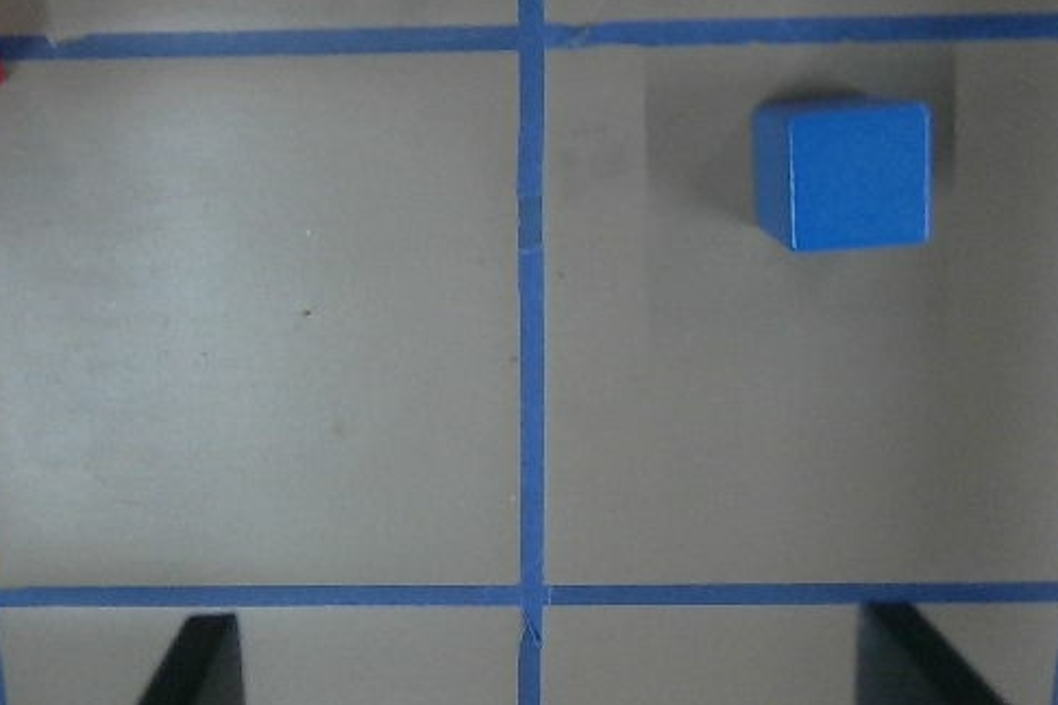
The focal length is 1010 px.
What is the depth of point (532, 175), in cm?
40.6
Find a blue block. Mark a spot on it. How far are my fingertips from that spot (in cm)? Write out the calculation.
Where the fingertips would meet: pixel (544, 636), depth ~ 16.0 cm
Blue block: pixel (843, 166), depth ~ 35.4 cm
Forward = object depth - fingertip depth = 35.4 - 16.0 = 19.4 cm
Right of the fingertips ~ 11.8 cm
Down from the fingertips ~ -9.2 cm
Distance = sqrt(forward**2 + right**2 + down**2) = sqrt(19.4**2 + 11.8**2 + (-9.2)**2) = 24.5 cm
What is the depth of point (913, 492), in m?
0.432
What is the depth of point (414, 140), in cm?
40.3
